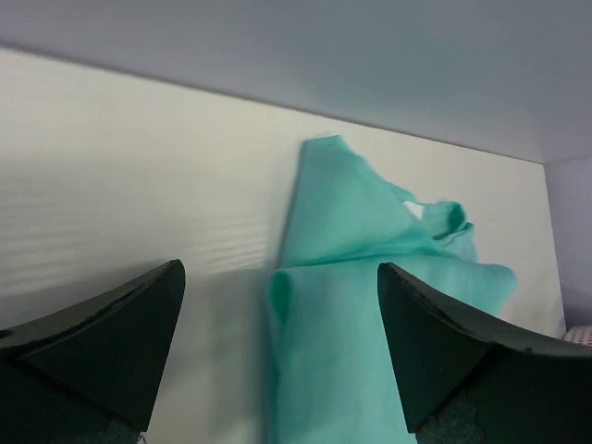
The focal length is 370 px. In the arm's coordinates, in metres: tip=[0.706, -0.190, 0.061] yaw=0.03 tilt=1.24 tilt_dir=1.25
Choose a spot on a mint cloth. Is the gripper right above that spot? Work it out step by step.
Mint cloth: pixel (352, 224)
Where the gripper would land: (235, 272)
Offset right in the picture ≈ 0.066 m
Offset up in the picture ≈ 0.030 m
Picture right, in the arm's axes = (cos(yaw), sin(yaw)) = (cos(0.03), sin(0.03)) = (1.000, 0.030)
Picture up, in the arm's axes = (-sin(yaw), cos(yaw)) = (-0.030, 1.000)
Move = offset right × picture right + offset up × picture up = 0.066 × (1.000, 0.030) + 0.030 × (-0.030, 1.000) = (0.065, 0.032) m
Goal = tip + move = (0.706, -0.190) + (0.065, 0.032) = (0.771, -0.158) m
Distance to move = √(0.065² + 0.032²) = 0.072 m
Lined up (within 0.02 m)? 0.072 ≥ 0.02, so no
